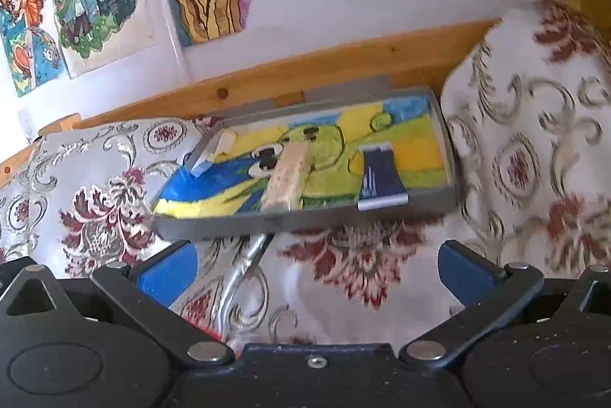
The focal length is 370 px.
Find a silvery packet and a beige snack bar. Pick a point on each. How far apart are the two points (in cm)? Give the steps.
Silvery packet: pixel (230, 294), depth ~ 35.1 cm
Beige snack bar: pixel (286, 179), depth ~ 43.0 cm
Offset across the image ~ 12.4 cm
Depth offset = 43.0 - 35.1 = 7.9 cm
Straight-line distance = sqrt(offset across the image**2 + depth offset**2) = sqrt(12.4**2 + 7.9**2) = 14.7 cm
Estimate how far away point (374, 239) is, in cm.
34.9
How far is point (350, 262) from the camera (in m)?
0.34
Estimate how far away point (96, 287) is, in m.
0.08
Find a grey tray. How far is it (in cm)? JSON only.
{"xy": [304, 221], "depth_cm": 37.9}
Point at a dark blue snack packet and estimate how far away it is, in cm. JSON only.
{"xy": [381, 182], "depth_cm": 37.1}
